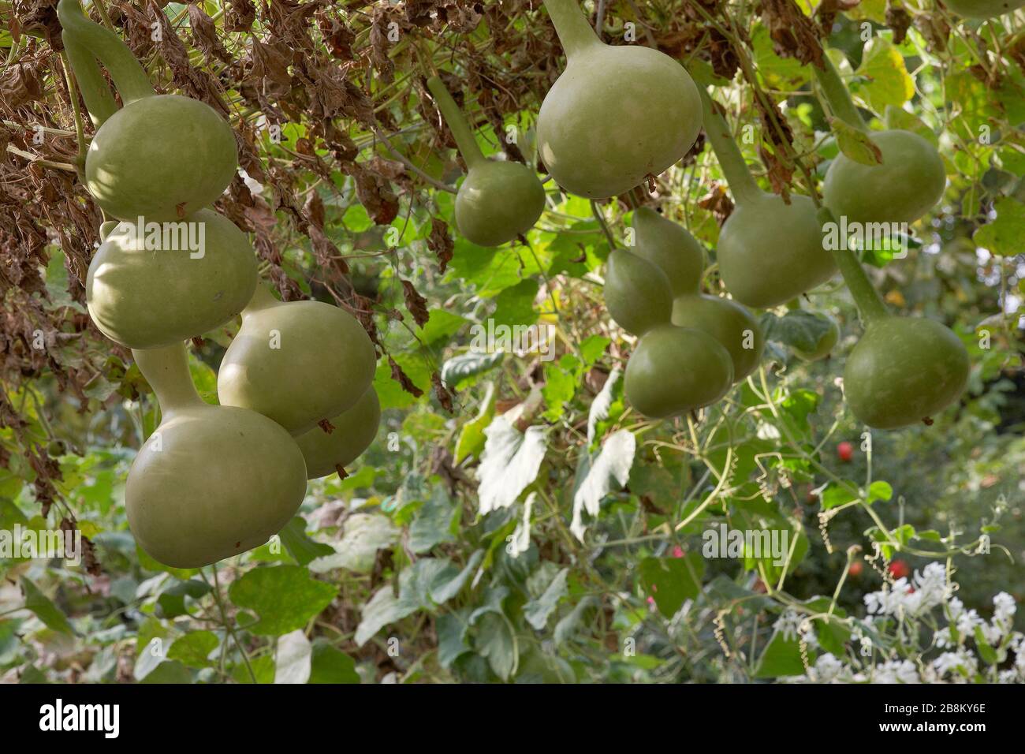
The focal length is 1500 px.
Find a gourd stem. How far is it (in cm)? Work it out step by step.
Location: (727, 152)
Edge pixels: (698, 86), (749, 200)
Size in pixels = √((749 - 698)² + (200 - 86)²) = 125 px
True size ≈ 13.4 cm
Distance from the camera = focal length × true size / size in pixels = 1500 × 13.4 / 125 = 160.8 cm
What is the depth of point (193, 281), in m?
1.118
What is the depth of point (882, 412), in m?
1.461
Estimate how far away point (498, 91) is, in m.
1.708
